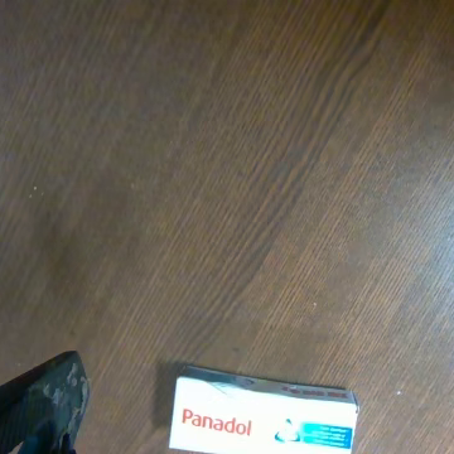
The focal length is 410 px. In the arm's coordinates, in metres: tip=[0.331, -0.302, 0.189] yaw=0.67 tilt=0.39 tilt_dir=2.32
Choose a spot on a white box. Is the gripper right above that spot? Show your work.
White box: at (241, 415)
Spot straight below the gripper: (293, 264)
Gap right in the image ≈ -0.034 m
Gap up in the image ≈ -0.097 m
Image right, in the arm's axes = (cos(yaw), sin(yaw)) = (cos(0.67), sin(0.67)) = (0.784, 0.621)
Image up, in the arm's axes = (-sin(yaw), cos(yaw)) = (-0.621, 0.784)
Move = gap right × image right + gap up × image up = -0.034 × (0.784, 0.621) + (-0.097) × (-0.621, 0.784) = (0.034, -0.097) m
New position = tip + move = (0.331, -0.302) + (0.034, -0.097) = (0.365, -0.399) m
Distance to move = √(0.034² + (-0.097)²) = 0.103 m
Lined up (within 0.02 m)? 0.103 ≥ 0.02, so no
